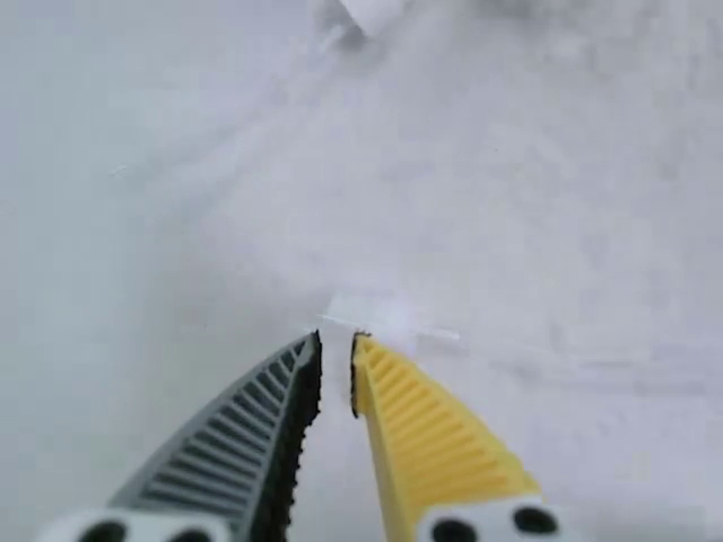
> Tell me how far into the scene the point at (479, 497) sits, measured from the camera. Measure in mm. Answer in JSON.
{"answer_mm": 82}
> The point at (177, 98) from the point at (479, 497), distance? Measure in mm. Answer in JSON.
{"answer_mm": 227}
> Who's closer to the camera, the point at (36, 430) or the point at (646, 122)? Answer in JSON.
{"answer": "point at (646, 122)"}
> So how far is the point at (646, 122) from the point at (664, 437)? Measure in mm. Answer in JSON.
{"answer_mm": 114}
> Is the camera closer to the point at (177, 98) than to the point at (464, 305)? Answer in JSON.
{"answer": false}
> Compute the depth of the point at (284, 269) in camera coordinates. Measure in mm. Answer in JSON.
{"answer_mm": 234}
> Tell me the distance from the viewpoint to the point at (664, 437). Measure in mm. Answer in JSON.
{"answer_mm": 187}
